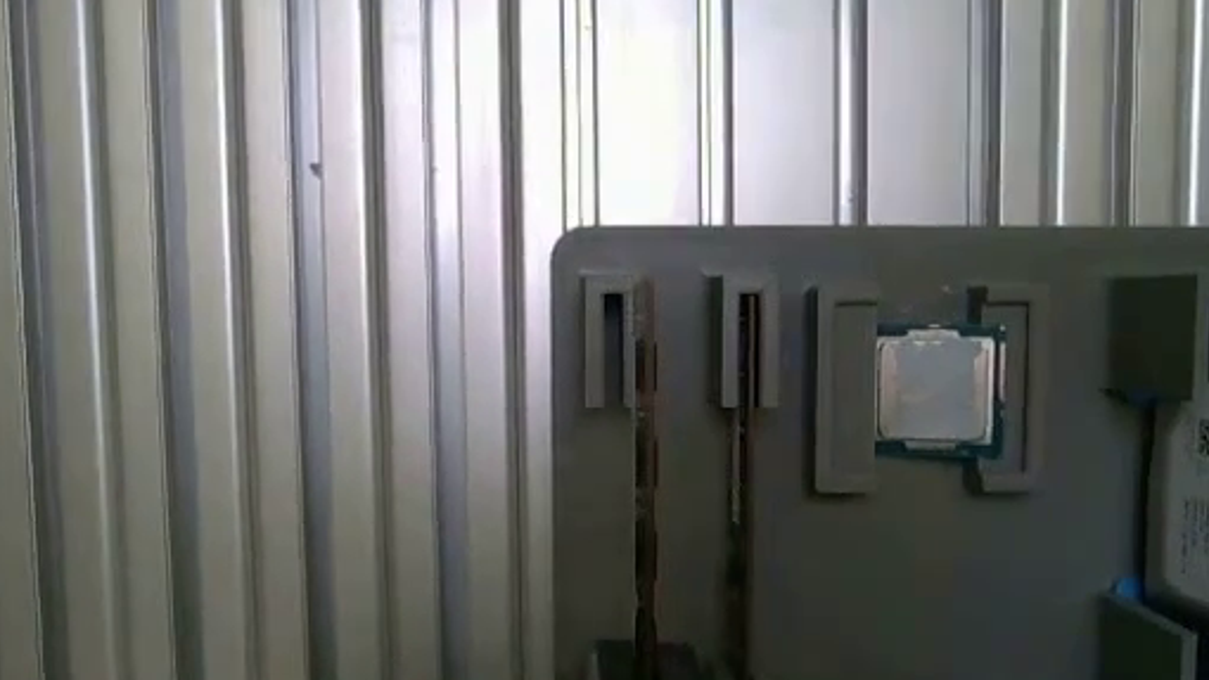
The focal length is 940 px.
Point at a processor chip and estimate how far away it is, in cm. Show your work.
Position in the image: (939, 375)
Endpoints: (939, 328), (939, 456)
Apparent size = 456 - 328 = 128 px
Actual size ≈ 3.6 cm
Distance from the camera = focal length * actual size / apparent size = 940 * 3.6 / 128 = 26.4 cm
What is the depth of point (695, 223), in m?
0.27
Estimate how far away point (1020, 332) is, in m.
0.26
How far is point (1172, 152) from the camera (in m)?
0.27
